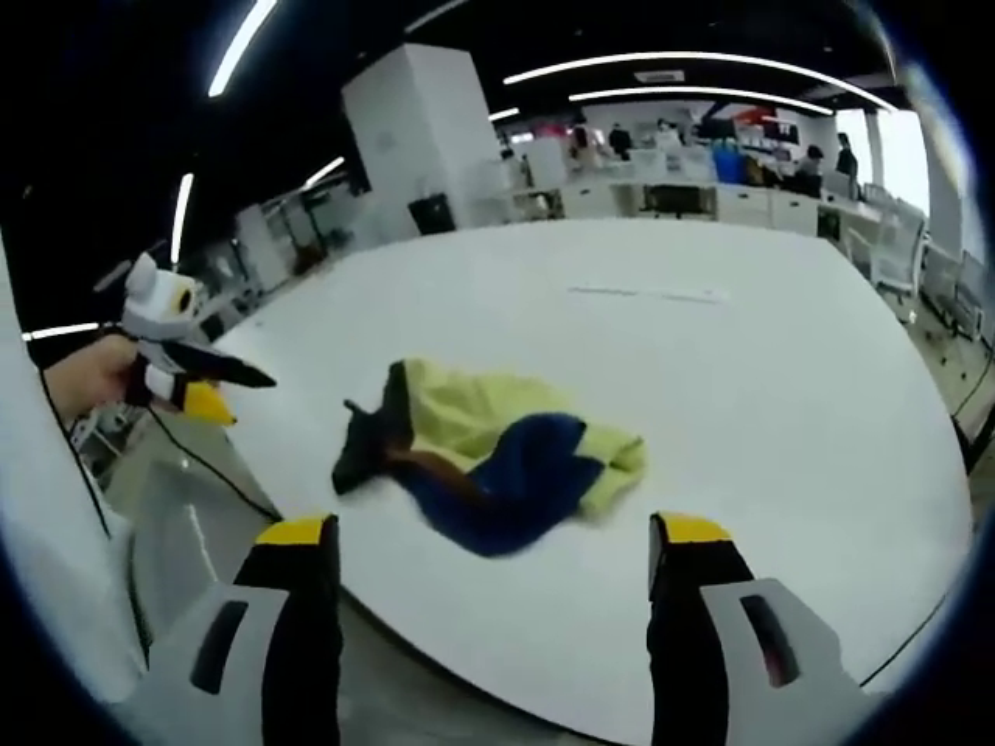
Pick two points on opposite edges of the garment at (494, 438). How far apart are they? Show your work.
True size ~ 15.9 cm
Edge pixels: (451, 539), (521, 377)
Size in the image = sqrt((521 - 451)**2 + (539 - 377)**2) = 176 px
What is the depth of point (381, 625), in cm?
21.1
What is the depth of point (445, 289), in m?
0.765
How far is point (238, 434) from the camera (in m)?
0.480
